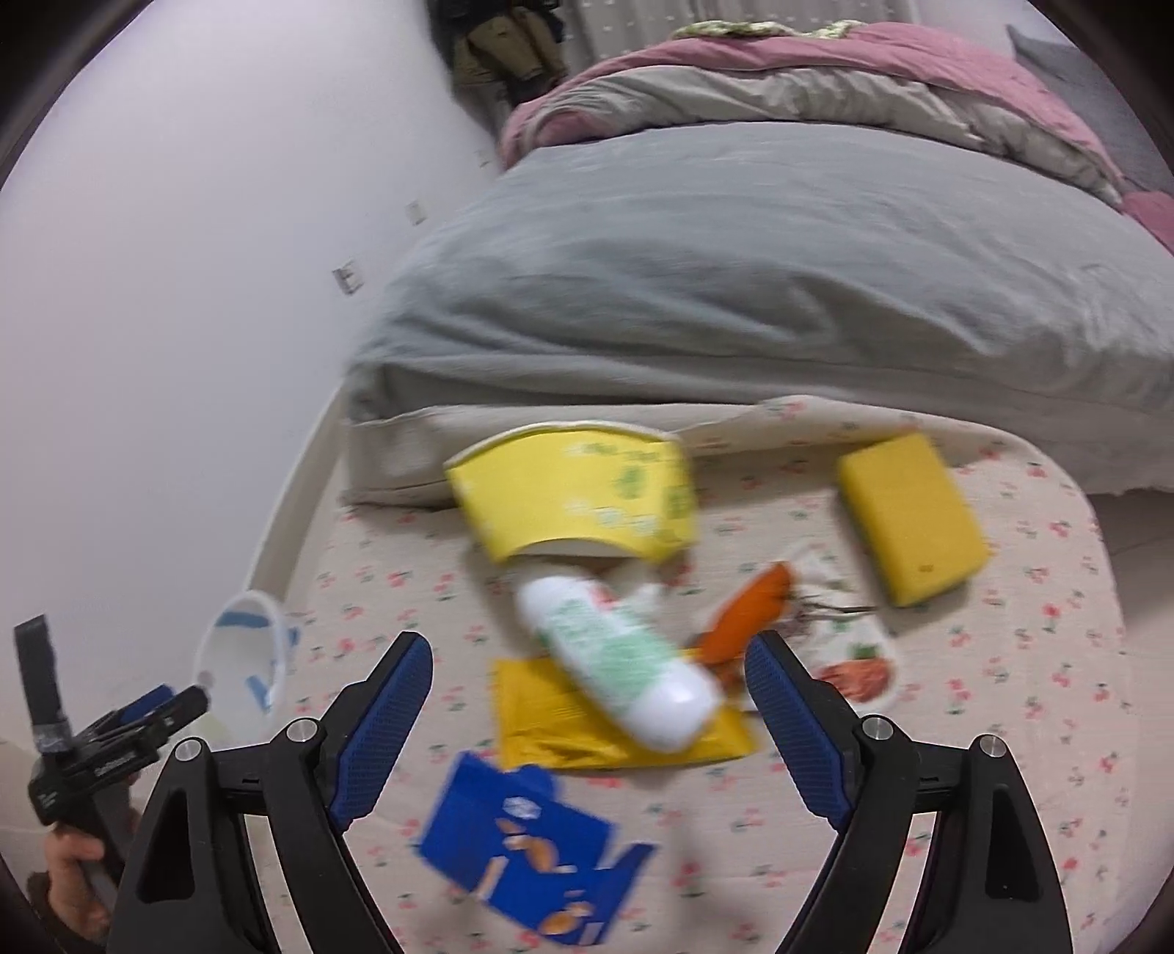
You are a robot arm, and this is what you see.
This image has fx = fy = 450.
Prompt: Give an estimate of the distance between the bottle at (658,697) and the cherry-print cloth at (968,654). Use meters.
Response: 0.169 meters

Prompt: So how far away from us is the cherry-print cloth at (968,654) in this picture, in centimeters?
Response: 16.4 centimeters

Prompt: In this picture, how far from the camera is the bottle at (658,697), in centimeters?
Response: 16.2 centimeters

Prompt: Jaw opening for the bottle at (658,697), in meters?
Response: 0.038 meters

